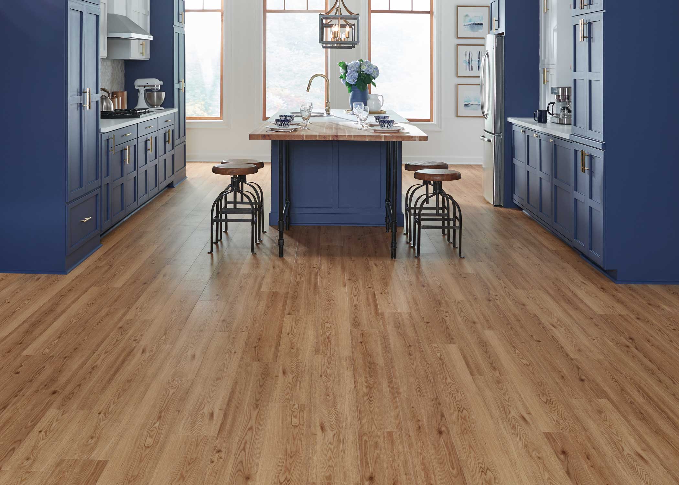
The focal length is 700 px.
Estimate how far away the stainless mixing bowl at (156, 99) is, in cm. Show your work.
Edges: (144, 97), (164, 97)
True size ≈ 22.5 cm
Size in pixels = 164 − 144 = 20 px
Distance = focal length × true size ÷ size in pixels = 700 × 22.5 ÷ 20 = 787.5 cm
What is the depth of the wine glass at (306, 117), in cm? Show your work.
Edges: (308, 102), (303, 128)
True size ≈ 21.8 cm
Size in pixels = √((308 − 303)² + (128 − 102)²) = 26 px
Distance = focal length × true size ÷ size in pixels = 700 × 21.8 ÷ 26 = 586.9 cm
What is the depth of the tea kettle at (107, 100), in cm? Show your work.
Edges: (104, 88), (105, 111)
True size ≈ 22.2 cm
Size in pixels = √((105 − 104)² + (111 − 88)²) = 23 px
Distance = focal length × true size ÷ size in pixels = 700 × 22.2 ÷ 23 = 675.7 cm
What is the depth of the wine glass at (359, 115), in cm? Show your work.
Edges: (357, 102), (358, 124)
True size ≈ 17.3 cm
Size in pixels = √((358 − 357)² + (124 − 102)²) = 22 px
Distance = focal length × true size ÷ size in pixels = 700 × 17.3 ÷ 22 = 550.5 cm
